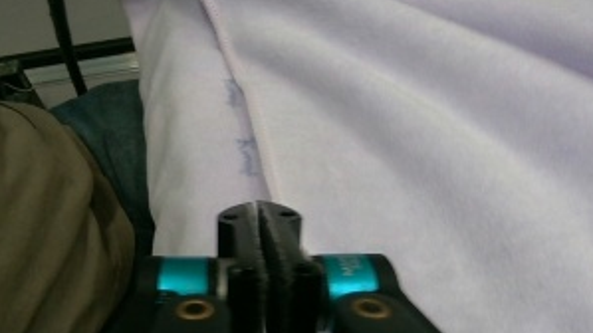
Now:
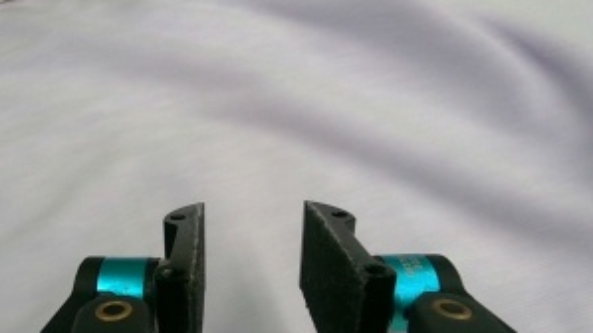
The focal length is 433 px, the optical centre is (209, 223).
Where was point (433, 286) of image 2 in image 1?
on the gripper
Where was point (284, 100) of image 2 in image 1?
[526, 75]
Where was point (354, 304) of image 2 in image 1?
on the gripper
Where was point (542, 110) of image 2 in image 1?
out of view
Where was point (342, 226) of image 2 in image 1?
on the gripper
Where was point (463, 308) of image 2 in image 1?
on the gripper
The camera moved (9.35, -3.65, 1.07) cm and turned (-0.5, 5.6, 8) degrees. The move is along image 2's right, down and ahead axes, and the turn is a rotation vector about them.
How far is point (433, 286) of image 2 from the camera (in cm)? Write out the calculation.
Same point in image 1: it moves with the camera, so can't triangulate
Depth ~ 7.8 cm
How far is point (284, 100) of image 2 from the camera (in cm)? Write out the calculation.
Same point in image 1: (526, 75)
Lens distortion: small
Corrected for the turn = (526, 75) rotated by (0.5, -5.6, -8) degrees = (444, 42)
Parallax in x = 444 - 284 = 160 px
Pixels from centre = 444 - 209 = 235 px
Depth = (focal length * move right - pixels from centre * move ahead) / parallax = (433 * 9.35 - 235 * 1.07) / 160 = (4048.55 - 251.45) / 160 = 3797.1 / 160 = 23.7 cm
